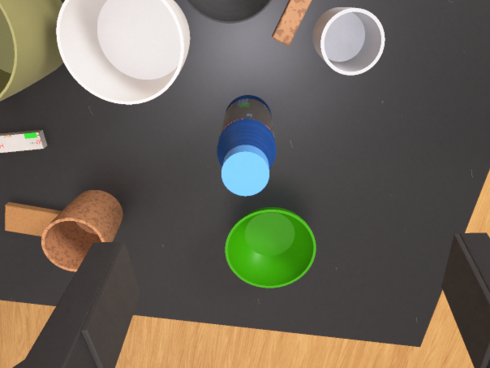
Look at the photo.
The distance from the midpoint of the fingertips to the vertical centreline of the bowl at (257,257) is 140 mm.
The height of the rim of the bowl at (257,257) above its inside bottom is 29 mm.
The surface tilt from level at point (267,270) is 58 degrees.
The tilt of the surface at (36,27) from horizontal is 87 degrees.
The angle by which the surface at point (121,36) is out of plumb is 90 degrees.
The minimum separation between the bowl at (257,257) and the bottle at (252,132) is 56 mm.
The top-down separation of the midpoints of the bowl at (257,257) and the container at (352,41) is 199 mm.
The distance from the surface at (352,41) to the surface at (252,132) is 136 mm.
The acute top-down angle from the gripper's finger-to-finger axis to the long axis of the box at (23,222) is 15 degrees.
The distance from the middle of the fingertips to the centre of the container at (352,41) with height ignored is 79 mm.
